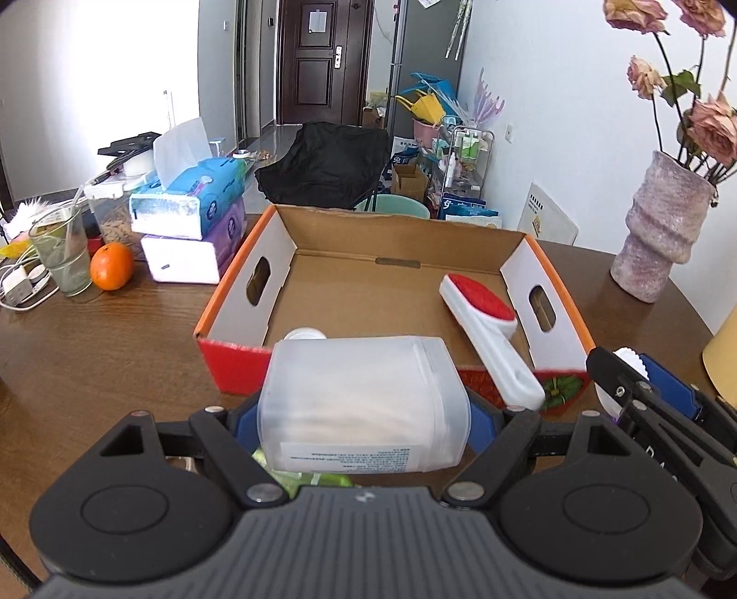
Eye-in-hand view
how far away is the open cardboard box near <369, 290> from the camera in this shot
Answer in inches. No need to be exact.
around 16in
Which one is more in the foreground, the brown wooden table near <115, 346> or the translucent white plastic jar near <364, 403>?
the translucent white plastic jar
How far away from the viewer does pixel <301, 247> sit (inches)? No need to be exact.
around 17in
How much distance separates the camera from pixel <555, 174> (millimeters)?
around 1129mm
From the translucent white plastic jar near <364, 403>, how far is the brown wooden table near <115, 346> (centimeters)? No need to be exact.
around 32cm
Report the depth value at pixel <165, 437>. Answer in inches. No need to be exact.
around 3in
